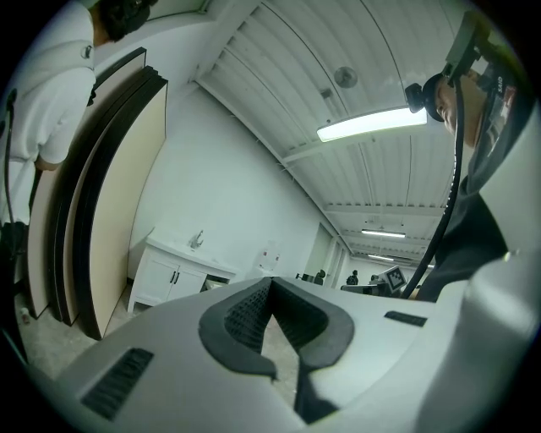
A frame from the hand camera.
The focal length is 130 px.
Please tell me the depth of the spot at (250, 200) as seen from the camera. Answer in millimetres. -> 2099 millimetres
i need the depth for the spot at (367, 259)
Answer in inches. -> 184.0 inches
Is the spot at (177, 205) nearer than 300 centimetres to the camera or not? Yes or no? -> yes
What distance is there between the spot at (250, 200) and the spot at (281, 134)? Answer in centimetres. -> 127.4 centimetres
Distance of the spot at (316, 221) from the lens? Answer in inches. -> 142.0 inches
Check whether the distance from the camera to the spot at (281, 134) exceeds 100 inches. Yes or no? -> no
